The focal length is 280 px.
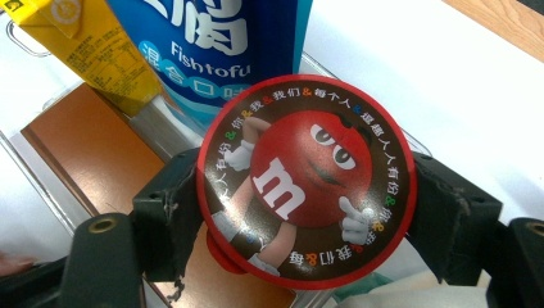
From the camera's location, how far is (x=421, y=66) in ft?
0.822

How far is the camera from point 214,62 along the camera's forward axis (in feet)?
0.348

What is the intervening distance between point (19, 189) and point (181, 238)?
8.98 inches

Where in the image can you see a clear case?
(89, 148)

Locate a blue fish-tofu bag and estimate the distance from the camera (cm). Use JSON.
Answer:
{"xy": [212, 44], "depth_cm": 9.7}

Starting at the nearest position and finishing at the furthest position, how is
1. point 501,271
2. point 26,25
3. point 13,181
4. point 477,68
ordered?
1. point 501,271
2. point 26,25
3. point 13,181
4. point 477,68

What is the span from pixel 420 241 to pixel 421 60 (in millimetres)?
223

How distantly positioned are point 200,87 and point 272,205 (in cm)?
7.2

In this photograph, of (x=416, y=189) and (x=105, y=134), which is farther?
(x=105, y=134)

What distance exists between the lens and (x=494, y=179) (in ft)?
0.714

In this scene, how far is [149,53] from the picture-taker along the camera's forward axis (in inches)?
5.08

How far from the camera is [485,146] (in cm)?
22.6

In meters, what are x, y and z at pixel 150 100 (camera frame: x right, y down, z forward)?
(-0.103, -0.045, 0.237)

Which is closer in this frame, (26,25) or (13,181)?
(26,25)

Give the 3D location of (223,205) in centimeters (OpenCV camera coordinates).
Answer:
(-1.4, 1.5, 8.1)

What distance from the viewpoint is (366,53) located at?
0.256 meters

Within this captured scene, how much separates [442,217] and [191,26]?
0.097 meters

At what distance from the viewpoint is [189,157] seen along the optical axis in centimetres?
9.0

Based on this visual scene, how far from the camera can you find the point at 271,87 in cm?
8.5
